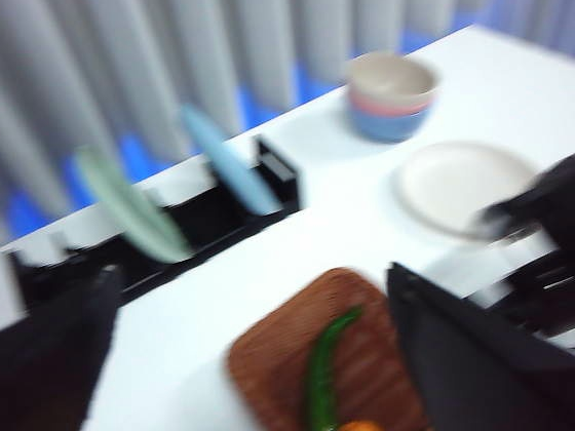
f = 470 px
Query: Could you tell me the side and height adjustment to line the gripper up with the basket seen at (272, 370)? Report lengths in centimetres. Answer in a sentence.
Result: The planar move that aligns the end effector with the basket seen at (272, 370) is 2.1cm to the right and 31.1cm down.
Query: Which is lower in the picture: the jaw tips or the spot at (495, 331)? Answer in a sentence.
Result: The spot at (495, 331) is lower in the picture.
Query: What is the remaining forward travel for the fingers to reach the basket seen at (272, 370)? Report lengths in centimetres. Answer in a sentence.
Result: The basket seen at (272, 370) lies ahead of the gripper tips, along the gripper axis, by 30.8cm.
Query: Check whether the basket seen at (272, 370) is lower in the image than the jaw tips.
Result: Yes.
